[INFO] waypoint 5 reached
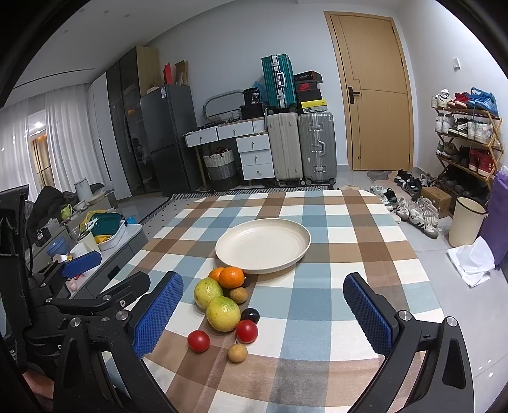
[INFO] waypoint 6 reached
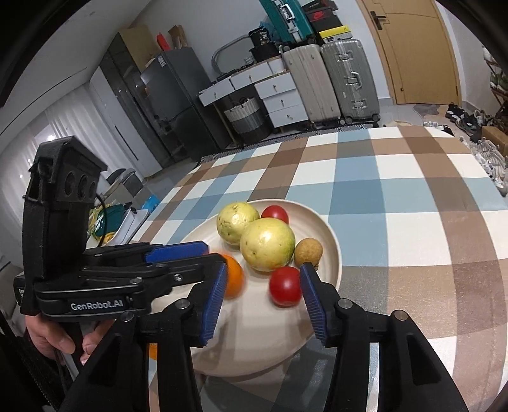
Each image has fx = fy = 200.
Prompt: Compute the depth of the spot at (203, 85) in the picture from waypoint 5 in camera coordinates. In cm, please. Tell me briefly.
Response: 213 cm, roughly.

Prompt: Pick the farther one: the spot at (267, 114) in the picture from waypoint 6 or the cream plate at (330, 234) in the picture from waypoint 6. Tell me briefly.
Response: That's the spot at (267, 114) in the picture from waypoint 6.

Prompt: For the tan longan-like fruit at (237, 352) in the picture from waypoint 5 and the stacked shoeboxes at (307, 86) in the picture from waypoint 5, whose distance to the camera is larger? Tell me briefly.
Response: That would be the stacked shoeboxes.

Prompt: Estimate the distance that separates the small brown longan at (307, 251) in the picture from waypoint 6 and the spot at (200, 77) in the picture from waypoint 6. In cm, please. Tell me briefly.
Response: 249 cm

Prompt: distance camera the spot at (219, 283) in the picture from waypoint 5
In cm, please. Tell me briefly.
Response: It's 31 cm away.

